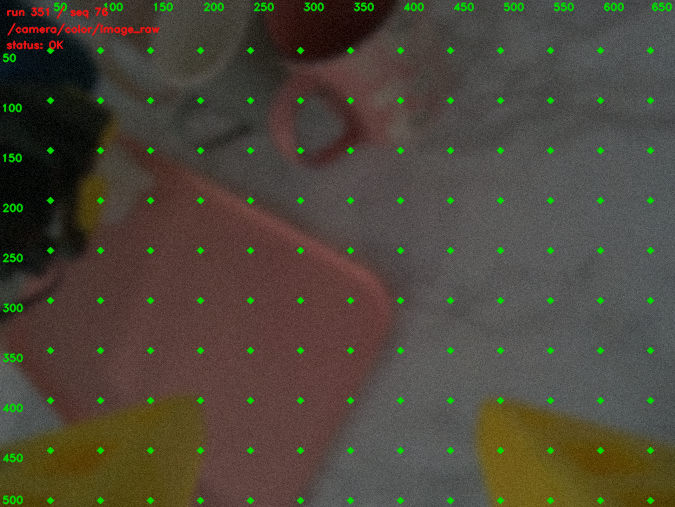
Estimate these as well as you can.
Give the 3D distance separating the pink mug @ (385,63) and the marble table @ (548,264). 156 mm
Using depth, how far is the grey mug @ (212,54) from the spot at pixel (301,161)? 138 mm
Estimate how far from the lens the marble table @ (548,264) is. 258 mm
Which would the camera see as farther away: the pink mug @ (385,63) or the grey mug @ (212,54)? The grey mug
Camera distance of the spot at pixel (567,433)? 71 mm
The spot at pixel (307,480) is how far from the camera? 298 mm
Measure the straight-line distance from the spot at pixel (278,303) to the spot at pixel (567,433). 271 mm
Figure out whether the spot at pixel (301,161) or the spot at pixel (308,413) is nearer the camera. The spot at pixel (301,161)
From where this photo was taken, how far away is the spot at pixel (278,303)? 328 mm
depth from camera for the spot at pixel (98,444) 71 mm
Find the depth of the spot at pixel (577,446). 69 mm
